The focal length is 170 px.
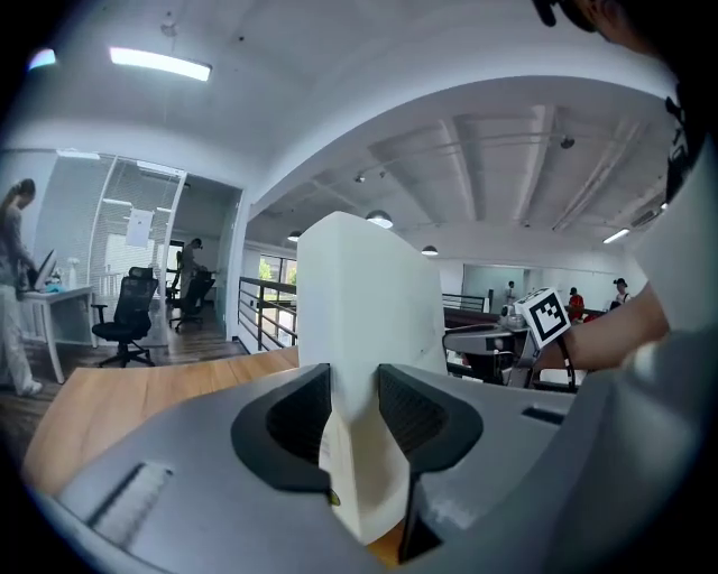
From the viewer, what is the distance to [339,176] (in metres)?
3.46

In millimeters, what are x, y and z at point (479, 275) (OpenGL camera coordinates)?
(4614, 280, -5497)

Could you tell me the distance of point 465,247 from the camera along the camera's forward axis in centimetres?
536.9

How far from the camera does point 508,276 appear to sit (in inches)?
190.44

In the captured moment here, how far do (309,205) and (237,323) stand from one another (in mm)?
3989

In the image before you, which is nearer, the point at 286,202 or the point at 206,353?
the point at 206,353

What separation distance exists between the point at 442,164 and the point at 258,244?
17.398 ft

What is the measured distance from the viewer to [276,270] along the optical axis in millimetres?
5709

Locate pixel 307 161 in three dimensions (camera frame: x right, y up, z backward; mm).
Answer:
(-449, 1126, -1342)

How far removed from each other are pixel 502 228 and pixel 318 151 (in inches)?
248.17

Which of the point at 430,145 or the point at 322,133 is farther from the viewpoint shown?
the point at 430,145

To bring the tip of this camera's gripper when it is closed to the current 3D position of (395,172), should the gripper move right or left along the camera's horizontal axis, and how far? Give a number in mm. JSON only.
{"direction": "right", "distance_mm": 840}

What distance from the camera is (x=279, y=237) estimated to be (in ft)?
17.56

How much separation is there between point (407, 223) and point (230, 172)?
18.264ft

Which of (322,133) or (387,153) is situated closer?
(322,133)

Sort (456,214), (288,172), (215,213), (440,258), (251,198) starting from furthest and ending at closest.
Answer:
(440,258)
(456,214)
(215,213)
(251,198)
(288,172)

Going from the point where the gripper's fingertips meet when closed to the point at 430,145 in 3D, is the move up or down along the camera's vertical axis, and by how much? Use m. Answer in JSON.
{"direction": "up", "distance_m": 2.567}

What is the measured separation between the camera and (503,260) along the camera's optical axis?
462.2 centimetres

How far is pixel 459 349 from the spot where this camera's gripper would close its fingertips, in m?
0.19

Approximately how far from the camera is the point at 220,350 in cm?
184.7

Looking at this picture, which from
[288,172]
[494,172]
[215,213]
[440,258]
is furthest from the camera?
[440,258]

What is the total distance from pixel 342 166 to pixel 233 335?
12.276ft

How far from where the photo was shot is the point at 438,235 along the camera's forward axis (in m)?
5.90

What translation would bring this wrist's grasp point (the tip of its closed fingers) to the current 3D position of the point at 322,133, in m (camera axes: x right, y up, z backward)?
(-0.314, 1.409, -1.114)

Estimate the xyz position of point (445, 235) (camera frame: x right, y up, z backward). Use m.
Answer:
(3.336, 1.744, -5.733)

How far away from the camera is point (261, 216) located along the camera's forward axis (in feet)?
15.67

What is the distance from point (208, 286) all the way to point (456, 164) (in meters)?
5.18
